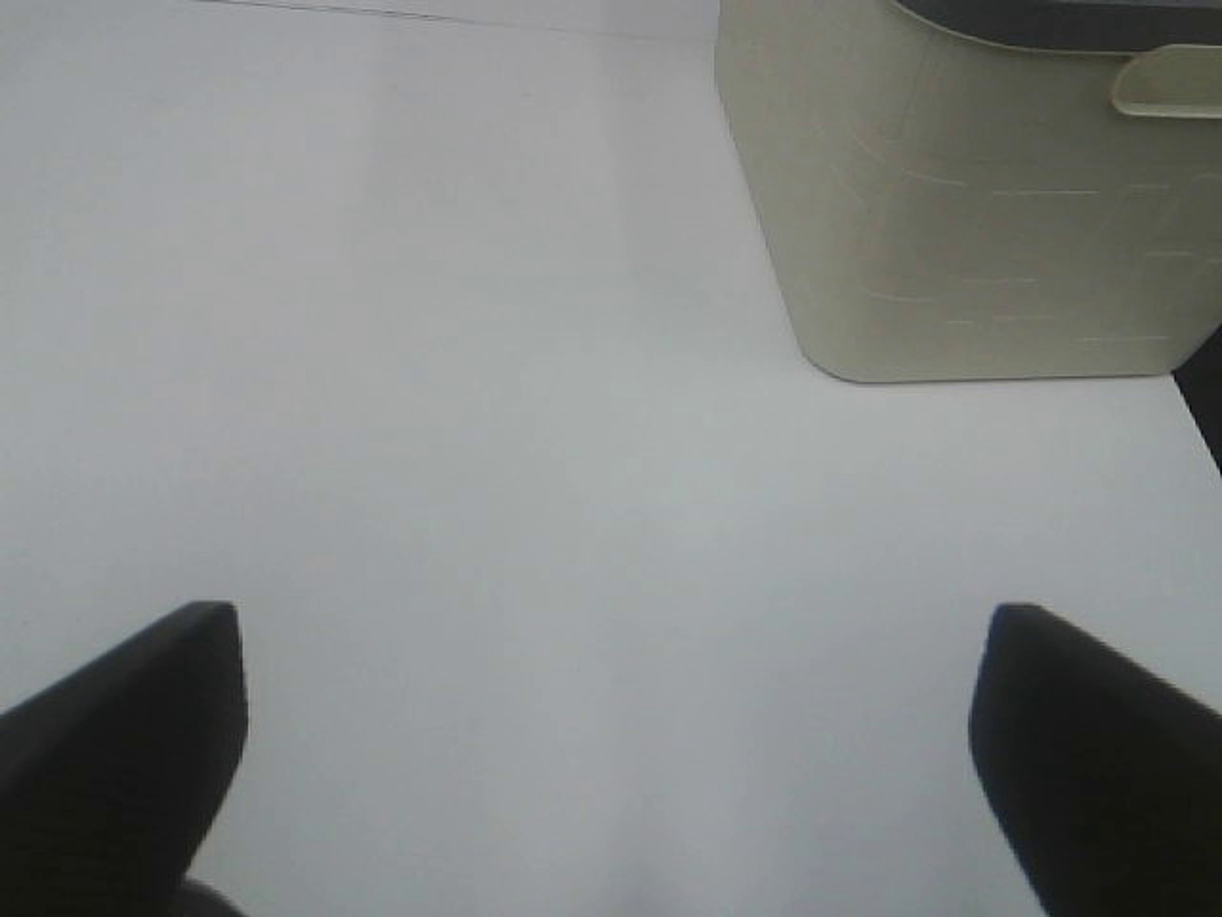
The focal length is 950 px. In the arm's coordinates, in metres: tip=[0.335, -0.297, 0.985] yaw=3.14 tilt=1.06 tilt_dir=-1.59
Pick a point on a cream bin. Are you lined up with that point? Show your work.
Cream bin: at (993, 191)
Spot straight below the gripper: below the picture
Gap right in the picture: about 0.156 m
Gap up in the picture: about 0.253 m
Picture right, in the arm's axes = (cos(yaw), sin(yaw)) = (cos(3.14), sin(3.14)) = (-1.000, 0.002)
Picture up, in the arm's axes = (-sin(yaw), cos(yaw)) = (-0.002, -1.000)
Move = gap right * picture right + gap up * picture up = 0.156 * (-1.000, 0.002) + 0.253 * (-0.002, -1.000) = (-0.157, -0.253) m
New position = tip + move = (0.335, -0.297) + (-0.157, -0.253) = (0.178, -0.550) m
Distance to move = sqrt((-0.157)^2 + (-0.253)^2) = 0.298 m
Lined up (within 0.02 m)? 0.298 >= 0.02, so no
